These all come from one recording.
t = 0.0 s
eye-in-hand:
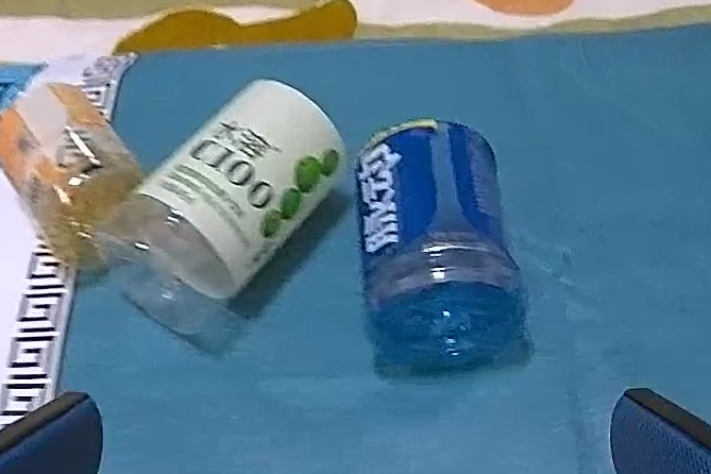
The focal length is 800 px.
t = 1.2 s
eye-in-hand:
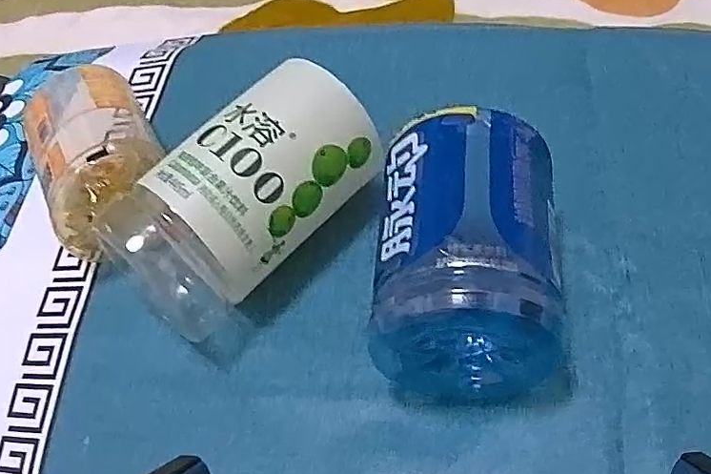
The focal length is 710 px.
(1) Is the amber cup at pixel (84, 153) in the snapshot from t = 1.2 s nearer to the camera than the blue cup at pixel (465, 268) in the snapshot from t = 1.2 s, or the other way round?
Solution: The blue cup.
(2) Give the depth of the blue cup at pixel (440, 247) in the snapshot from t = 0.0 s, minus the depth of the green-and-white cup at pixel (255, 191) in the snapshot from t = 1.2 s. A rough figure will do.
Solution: 5 cm.
